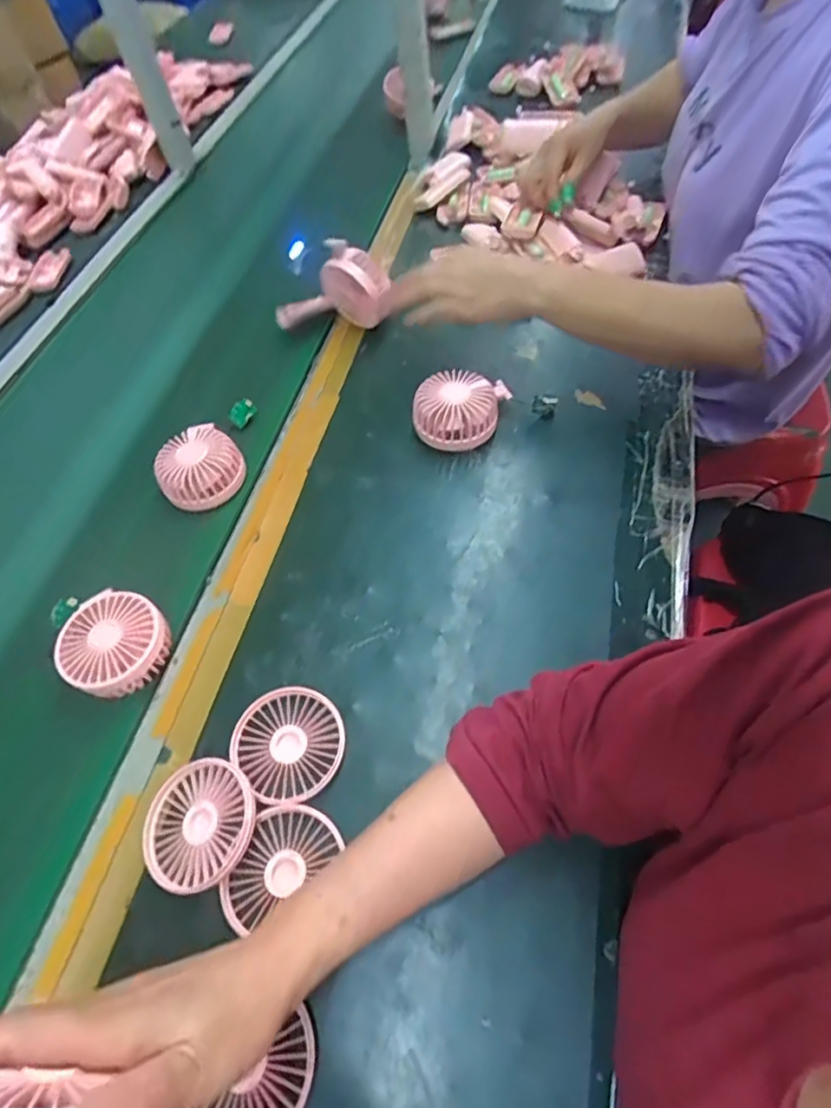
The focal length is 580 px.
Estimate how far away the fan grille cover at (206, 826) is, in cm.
43.6
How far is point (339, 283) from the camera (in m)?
0.70
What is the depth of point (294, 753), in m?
0.46
